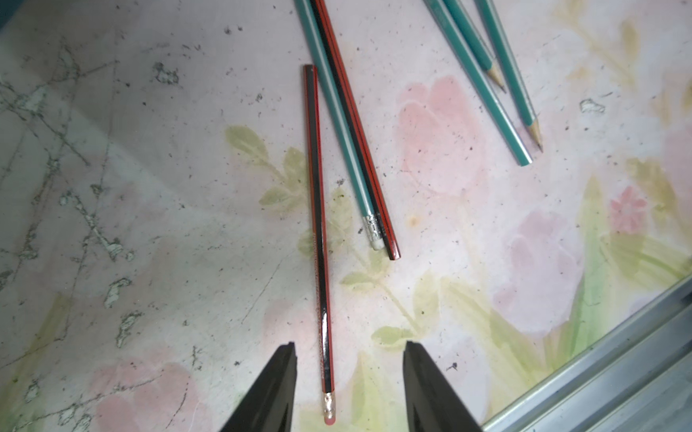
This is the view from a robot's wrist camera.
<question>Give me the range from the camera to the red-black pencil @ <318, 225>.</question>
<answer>15.1 cm</answer>
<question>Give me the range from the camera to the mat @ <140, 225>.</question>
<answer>14.4 cm</answer>
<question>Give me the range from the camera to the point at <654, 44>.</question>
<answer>16.8 cm</answer>
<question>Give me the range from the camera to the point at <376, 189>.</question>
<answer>15.0 cm</answer>
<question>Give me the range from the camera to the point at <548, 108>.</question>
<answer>16.4 cm</answer>
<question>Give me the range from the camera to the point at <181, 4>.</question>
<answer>13.7 cm</answer>
